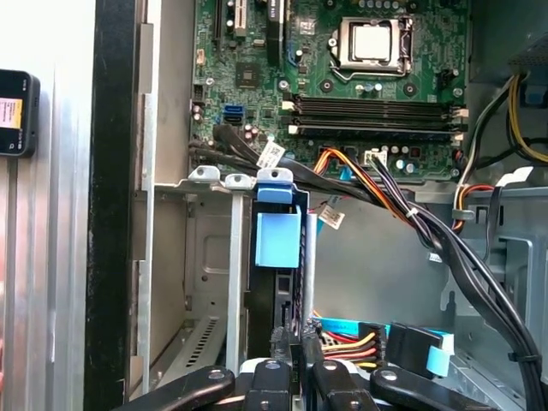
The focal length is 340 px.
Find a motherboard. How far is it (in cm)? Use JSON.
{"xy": [362, 77], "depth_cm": 30.1}
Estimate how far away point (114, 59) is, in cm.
14.5
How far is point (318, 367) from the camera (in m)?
0.111
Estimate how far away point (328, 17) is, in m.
0.301
